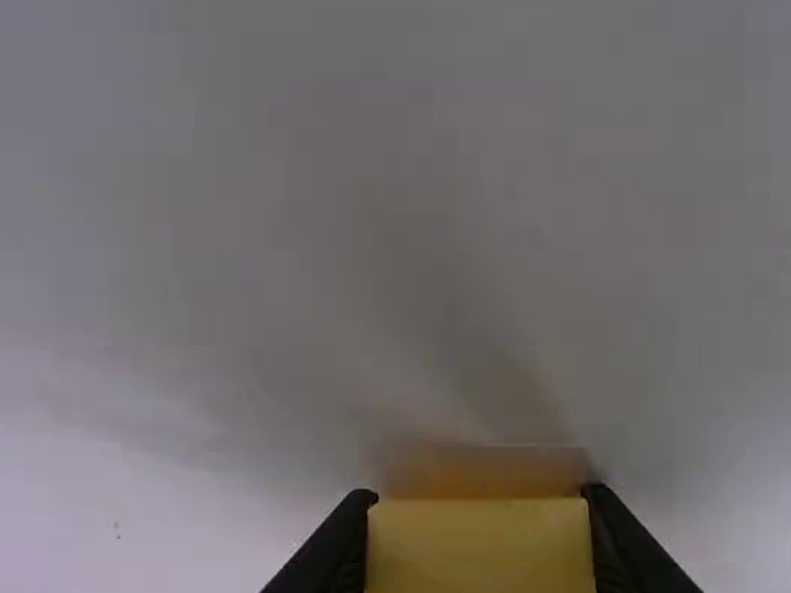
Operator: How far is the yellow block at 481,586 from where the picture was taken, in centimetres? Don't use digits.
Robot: eight centimetres
